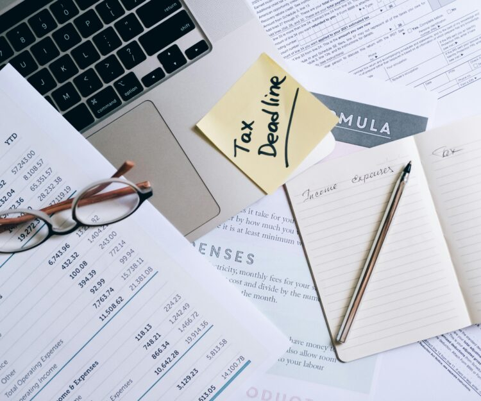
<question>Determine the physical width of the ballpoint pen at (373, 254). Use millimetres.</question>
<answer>7 millimetres.</answer>
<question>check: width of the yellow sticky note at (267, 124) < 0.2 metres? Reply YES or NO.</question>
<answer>YES.</answer>
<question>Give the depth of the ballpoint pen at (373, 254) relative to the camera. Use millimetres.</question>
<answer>546 millimetres.</answer>
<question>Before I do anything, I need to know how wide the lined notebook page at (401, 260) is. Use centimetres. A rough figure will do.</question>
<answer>10 centimetres.</answer>
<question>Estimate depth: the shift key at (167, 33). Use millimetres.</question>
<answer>514 millimetres.</answer>
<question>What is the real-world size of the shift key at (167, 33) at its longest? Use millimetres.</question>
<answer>40 millimetres.</answer>
